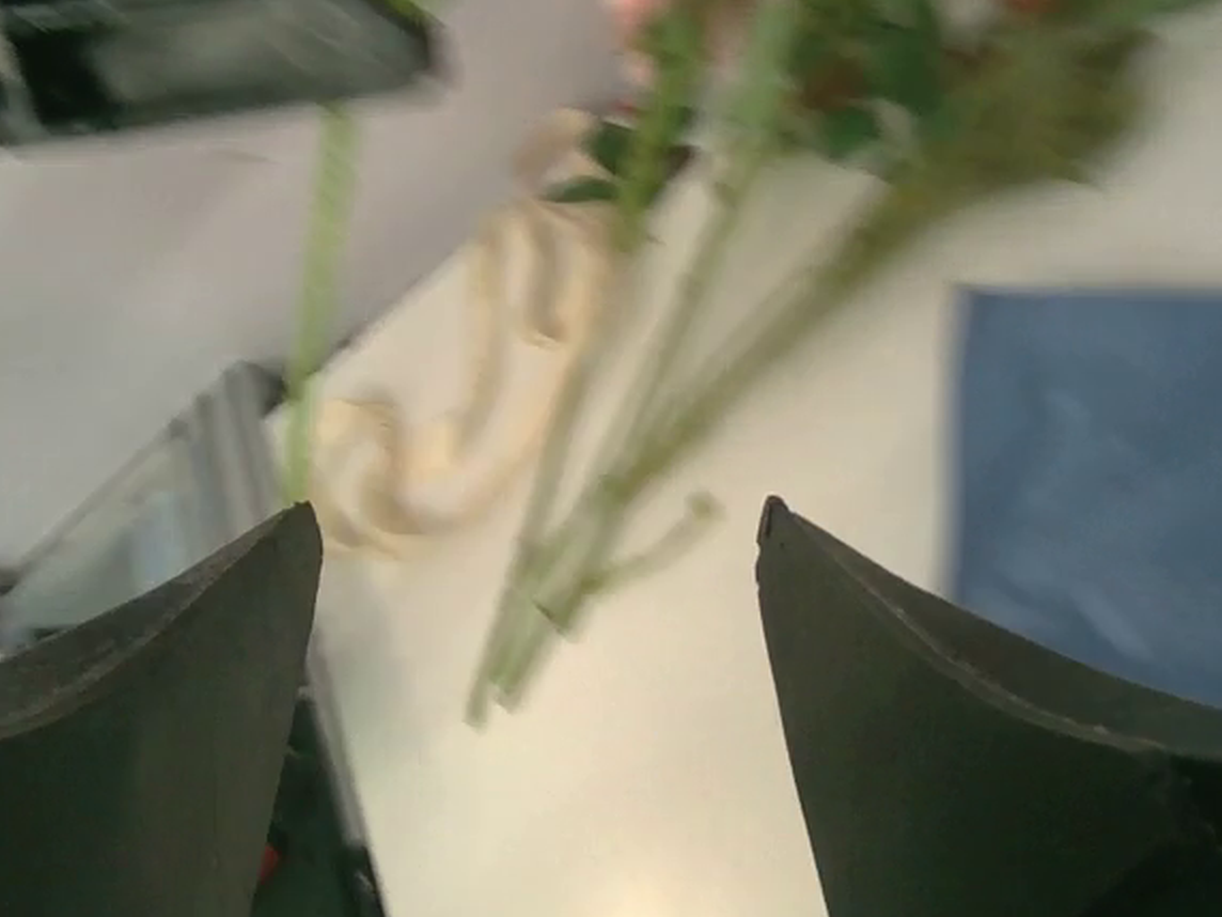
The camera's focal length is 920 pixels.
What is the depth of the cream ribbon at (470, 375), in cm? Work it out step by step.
True size ~ 25.3 cm
Endpoints: (335, 550), (604, 204)
Size in the image = sqrt((604 - 335)**2 + (550 - 204)**2) = 438 px
Depth = focal length * true size / size in the image = 920 * 25.3 / 438 = 53.1 cm
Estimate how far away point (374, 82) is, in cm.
18.7
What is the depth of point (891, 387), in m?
0.40
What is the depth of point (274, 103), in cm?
18.9
